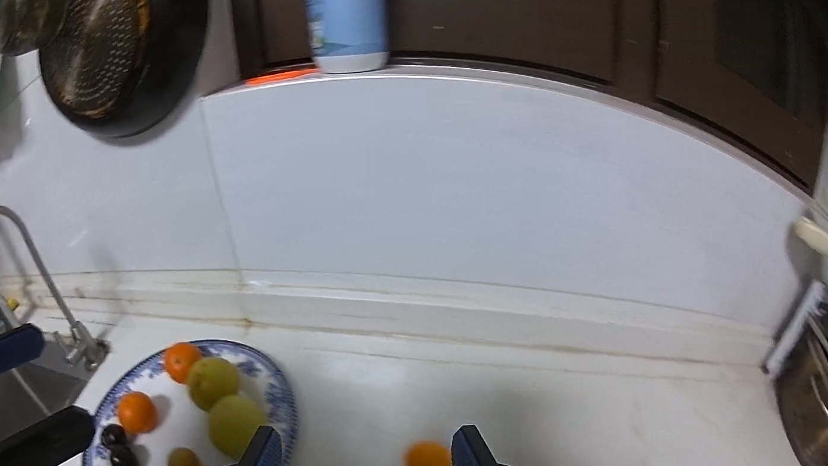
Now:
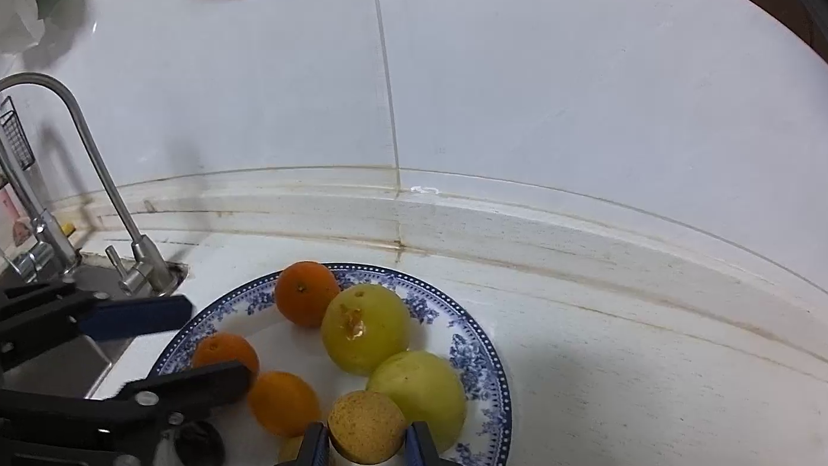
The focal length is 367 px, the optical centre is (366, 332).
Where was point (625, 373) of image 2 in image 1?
[398, 399]
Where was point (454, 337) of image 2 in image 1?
[269, 385]
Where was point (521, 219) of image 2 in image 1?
[323, 298]
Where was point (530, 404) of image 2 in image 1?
[319, 425]
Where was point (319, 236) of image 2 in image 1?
[198, 318]
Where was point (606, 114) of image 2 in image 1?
[370, 215]
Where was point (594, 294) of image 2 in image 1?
[386, 344]
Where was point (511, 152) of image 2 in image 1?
[310, 252]
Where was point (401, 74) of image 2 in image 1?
[232, 207]
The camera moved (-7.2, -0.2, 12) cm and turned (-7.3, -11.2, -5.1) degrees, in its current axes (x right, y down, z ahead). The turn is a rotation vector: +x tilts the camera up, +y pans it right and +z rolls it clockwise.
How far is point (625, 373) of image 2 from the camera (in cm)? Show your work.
Match in image 1: (398, 399)
Lens distortion: too large to triangulate
Estimated depth ≈ 17.8 cm
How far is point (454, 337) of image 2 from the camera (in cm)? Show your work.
Match in image 1: (269, 385)
Lens distortion: small
Without the rotation = (269, 385) rotated by (7.3, 11.2, 5.1) degrees = (341, 332)
Shift in x = 341 - 454 = -113 px
Pixels from centre = 341 - 366 = -25 px
Depth = (focal length × move right - pixels from centre × move ahead) / shift = (367 × (-7.2) - (-25) × 12) / (-113) = (-2642.4 - (-300)) / (-113) = -2342.4 / (-113) = 20.7 cm
